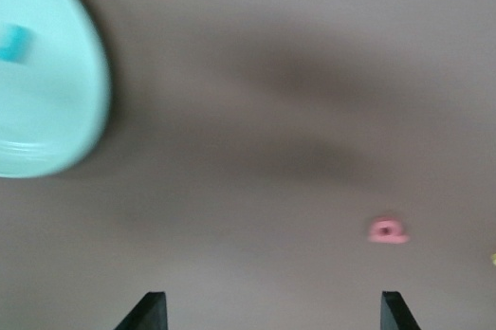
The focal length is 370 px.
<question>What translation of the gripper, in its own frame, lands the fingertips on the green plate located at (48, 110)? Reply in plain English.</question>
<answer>Measured from the fingertips in gripper coordinates, the green plate located at (48, 110) lies 7.7 inches to the left, 3.6 inches up and 5.7 inches forward.</answer>
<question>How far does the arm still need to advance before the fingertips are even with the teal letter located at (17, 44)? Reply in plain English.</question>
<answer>5.0 inches from the fingertips.</answer>
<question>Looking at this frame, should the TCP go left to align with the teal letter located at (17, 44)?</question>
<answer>yes</answer>
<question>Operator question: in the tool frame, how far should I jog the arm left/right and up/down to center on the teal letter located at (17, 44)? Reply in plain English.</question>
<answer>Move 8.0 inches to the left and 5.5 inches up.</answer>
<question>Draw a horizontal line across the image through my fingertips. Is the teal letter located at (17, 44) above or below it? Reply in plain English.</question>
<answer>The teal letter located at (17, 44) appears above the fingertips in the image.</answer>
